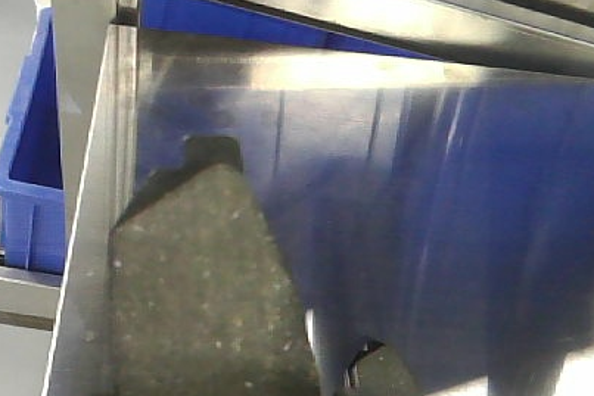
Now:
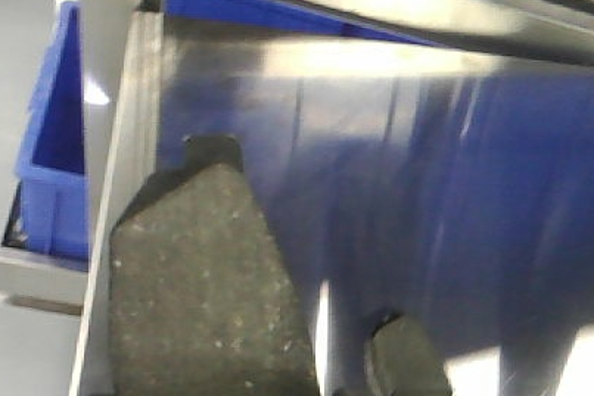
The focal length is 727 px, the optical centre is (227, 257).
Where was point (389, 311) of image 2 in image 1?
[370, 341]
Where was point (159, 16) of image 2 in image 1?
[134, 30]
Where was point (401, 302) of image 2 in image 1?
[383, 332]
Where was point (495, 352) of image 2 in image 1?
[482, 384]
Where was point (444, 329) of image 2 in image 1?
[428, 357]
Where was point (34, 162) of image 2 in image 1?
[12, 176]
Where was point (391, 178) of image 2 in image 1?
[373, 198]
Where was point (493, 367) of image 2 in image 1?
out of view
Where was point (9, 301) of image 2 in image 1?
out of view
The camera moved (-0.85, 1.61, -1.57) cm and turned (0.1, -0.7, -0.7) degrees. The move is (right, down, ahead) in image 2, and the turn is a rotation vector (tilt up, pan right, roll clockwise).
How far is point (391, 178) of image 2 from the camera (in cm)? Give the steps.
Same point in image 1: (373, 198)
Lens distortion: small
With the camera's turn undone = (373, 198) rotated by (-0.1, 0.7, 0.7) degrees = (383, 201)
Disparity in y = 201 − 178 = 23 px
Pixels from centre = 201 − 257 = -56 px
Depth = (focal length × move down − pixels from centre × move ahead) ÷ disparity = (727 × 1.61 − (-56) × (-1.57)) ÷ 23 = (1170.47 − 87.92) ÷ 23 = 1082.55 ÷ 23 = 47.1 cm
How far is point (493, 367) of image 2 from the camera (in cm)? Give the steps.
Same point in image 1: out of view, so can't triangulate
Depth by eye ≈ 39.2 cm
